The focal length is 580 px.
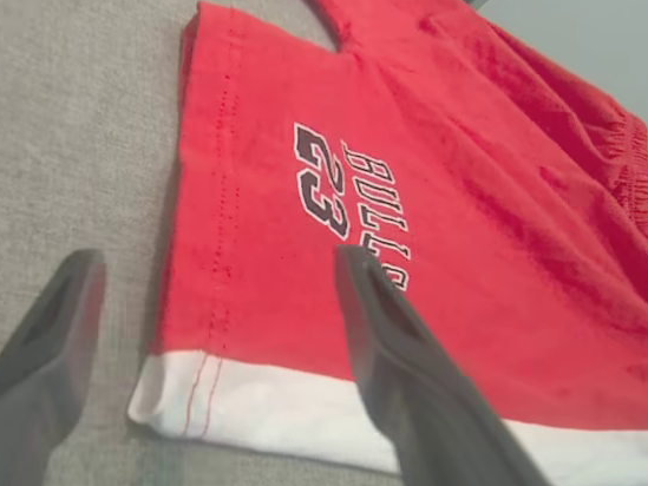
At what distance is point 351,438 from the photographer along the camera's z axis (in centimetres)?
17.2

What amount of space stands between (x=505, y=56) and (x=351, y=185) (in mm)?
201

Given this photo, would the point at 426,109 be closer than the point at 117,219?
No

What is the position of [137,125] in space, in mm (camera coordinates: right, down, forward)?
(-58, -36, 174)

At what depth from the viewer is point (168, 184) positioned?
171 mm

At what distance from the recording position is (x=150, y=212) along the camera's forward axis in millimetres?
163

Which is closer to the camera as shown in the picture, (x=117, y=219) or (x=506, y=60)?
(x=117, y=219)

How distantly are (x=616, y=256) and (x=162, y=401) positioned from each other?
265 mm

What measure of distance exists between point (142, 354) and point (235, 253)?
0.037 metres

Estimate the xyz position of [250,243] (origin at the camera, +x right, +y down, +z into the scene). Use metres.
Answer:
(-0.021, 0.000, 0.167)

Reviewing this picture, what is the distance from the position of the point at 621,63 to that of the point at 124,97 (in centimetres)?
102.5

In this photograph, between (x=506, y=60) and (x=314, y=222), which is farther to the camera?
(x=506, y=60)

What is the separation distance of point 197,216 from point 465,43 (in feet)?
0.892

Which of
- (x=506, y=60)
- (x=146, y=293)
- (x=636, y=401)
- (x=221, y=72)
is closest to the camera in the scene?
(x=146, y=293)

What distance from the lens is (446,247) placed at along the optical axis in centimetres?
24.3

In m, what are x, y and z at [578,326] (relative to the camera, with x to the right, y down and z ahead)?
(0.111, 0.036, 0.283)

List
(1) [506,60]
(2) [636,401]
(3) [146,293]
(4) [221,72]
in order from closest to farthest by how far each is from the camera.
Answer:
1. (3) [146,293]
2. (4) [221,72]
3. (2) [636,401]
4. (1) [506,60]

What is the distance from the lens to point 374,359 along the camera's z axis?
8.7 cm

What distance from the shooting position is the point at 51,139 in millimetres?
151

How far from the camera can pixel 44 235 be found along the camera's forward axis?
139 millimetres

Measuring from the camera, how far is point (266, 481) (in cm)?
15.6

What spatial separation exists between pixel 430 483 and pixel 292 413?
0.289ft

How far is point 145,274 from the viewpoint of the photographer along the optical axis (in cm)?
15.4
